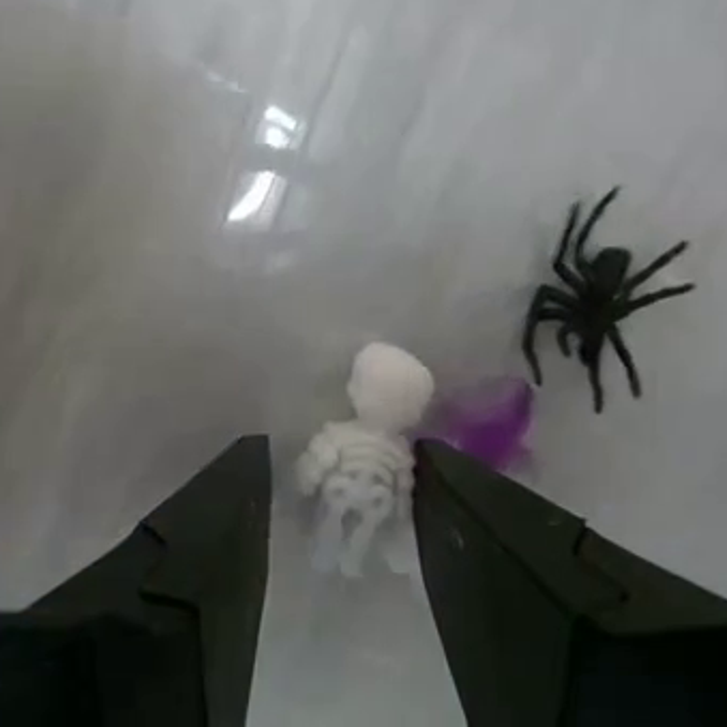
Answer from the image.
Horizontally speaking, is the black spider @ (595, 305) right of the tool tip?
yep
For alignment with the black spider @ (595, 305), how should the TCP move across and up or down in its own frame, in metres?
0.042 m right / 0.023 m up
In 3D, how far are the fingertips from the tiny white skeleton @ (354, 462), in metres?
0.005 m
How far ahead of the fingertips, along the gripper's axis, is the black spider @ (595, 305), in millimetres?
14 mm
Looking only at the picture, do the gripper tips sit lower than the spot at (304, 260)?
yep
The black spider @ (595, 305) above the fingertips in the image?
yep
